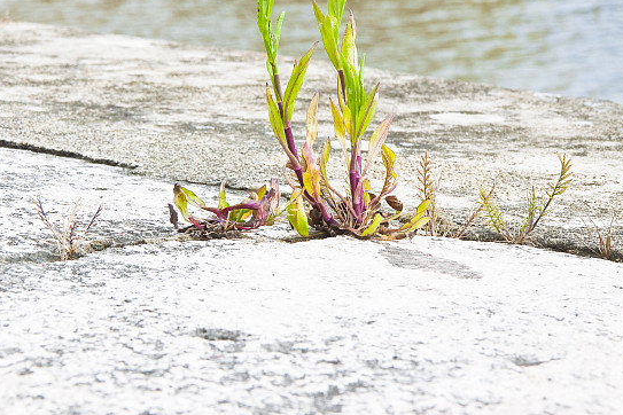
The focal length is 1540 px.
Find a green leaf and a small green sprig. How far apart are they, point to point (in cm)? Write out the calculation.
Green leaf: pixel (295, 84), depth ≈ 94.8 cm
Small green sprig: pixel (532, 205), depth ≈ 97.0 cm
Difference in the image plane ≈ 16.9 cm
Depth difference = 97.0 - 94.8 = 2.2 cm
Straight-line distance = sqrt(difference in the image plane^2 + depth difference^2) = sqrt(16.9^2 + 2.2^2) = 17.0 cm
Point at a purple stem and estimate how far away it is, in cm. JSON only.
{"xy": [357, 182], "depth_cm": 96.1}
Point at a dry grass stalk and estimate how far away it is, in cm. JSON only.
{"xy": [429, 193], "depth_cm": 97.4}
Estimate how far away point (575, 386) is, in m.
0.76
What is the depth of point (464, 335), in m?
0.81
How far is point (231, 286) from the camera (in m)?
0.87
